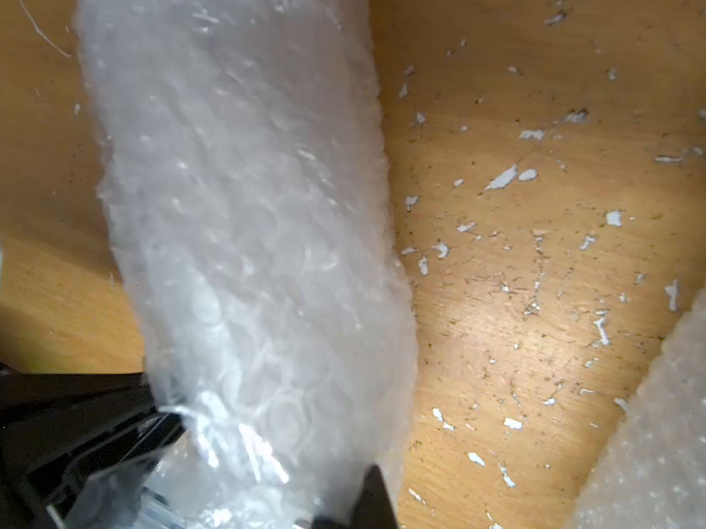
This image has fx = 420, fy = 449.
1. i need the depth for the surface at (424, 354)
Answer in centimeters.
The surface at (424, 354) sits about 21.7 centimeters away.
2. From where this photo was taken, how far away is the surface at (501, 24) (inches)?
About 6.5 inches from the camera.
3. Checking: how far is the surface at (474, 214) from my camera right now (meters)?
0.189 meters or so.
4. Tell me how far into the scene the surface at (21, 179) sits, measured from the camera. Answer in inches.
I'd estimate 10.9 inches.
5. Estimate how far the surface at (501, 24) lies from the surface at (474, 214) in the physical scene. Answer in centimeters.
Around 7.2 centimeters, point to point.
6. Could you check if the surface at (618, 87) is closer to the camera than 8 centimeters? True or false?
false
